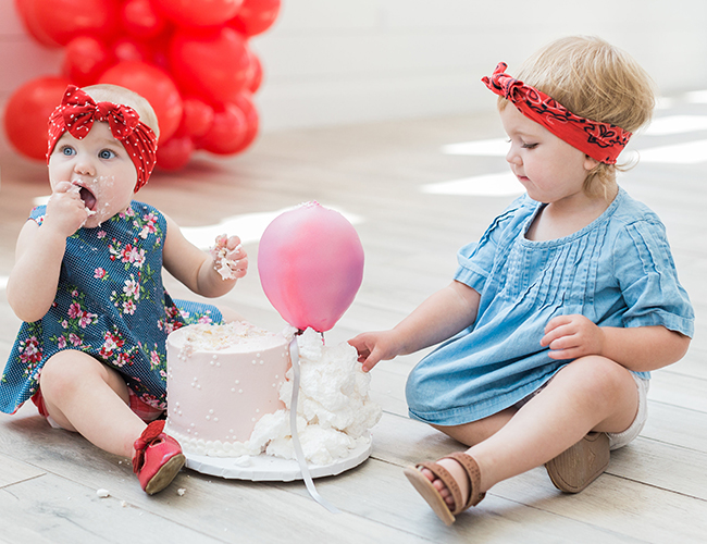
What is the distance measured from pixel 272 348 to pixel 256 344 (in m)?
0.03

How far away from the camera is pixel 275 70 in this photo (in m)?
4.50

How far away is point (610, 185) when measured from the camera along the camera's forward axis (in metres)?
1.14

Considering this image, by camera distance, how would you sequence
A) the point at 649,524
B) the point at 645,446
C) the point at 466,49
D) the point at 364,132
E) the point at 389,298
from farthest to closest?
1. the point at 466,49
2. the point at 364,132
3. the point at 389,298
4. the point at 645,446
5. the point at 649,524

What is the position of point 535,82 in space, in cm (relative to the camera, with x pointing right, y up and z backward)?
(23, 24, -109)

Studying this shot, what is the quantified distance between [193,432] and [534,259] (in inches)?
20.1

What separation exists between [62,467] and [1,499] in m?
0.10

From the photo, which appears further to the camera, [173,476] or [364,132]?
[364,132]

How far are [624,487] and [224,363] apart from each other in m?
0.53

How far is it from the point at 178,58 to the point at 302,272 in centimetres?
212

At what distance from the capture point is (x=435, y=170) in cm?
354

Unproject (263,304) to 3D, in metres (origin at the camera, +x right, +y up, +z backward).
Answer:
(-0.19, -0.07, -1.81)

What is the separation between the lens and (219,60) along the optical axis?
296cm

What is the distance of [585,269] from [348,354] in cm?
33

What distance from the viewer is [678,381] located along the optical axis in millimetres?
1443

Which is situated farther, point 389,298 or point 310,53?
point 310,53

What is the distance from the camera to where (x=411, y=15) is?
5.15 m

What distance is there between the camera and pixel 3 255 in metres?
2.13

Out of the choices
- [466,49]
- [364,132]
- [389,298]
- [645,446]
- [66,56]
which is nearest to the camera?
[645,446]

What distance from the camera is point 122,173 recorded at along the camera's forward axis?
3.86ft

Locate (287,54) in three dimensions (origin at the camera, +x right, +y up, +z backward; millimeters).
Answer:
(-351, 1159, -4543)

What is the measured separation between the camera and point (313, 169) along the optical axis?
11.5ft

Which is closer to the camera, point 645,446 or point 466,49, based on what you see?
point 645,446
